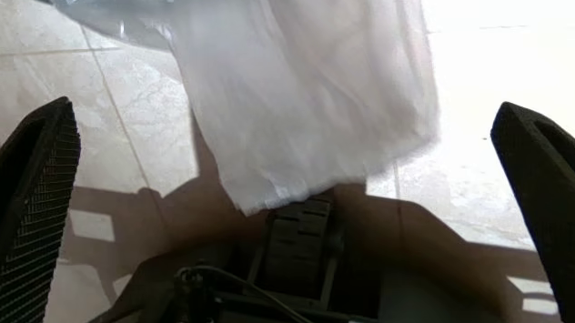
In this picture, how far from the camera is point (349, 265)?
[A] 381 millimeters
[B] 217 millimeters
[C] 123 millimeters
[D] 669 millimeters
-> [D] 669 millimeters
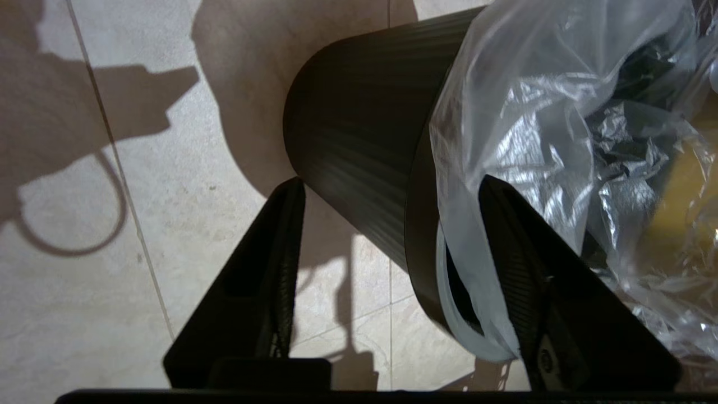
In this picture, how far from the camera is point (143, 138)?
[A] 116 millimeters
[B] 201 millimeters
[C] 604 millimeters
[D] 349 millimeters
-> [D] 349 millimeters
